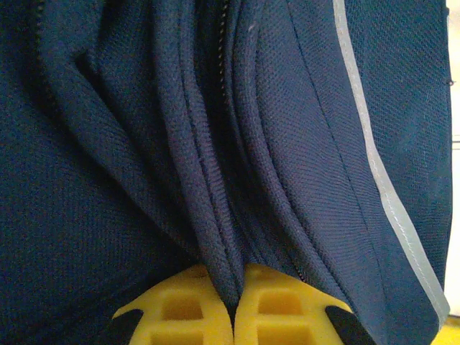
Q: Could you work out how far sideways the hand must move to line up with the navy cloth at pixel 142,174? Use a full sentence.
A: The side offset from the fingertips to the navy cloth at pixel 142,174 works out to 0.026 m left.
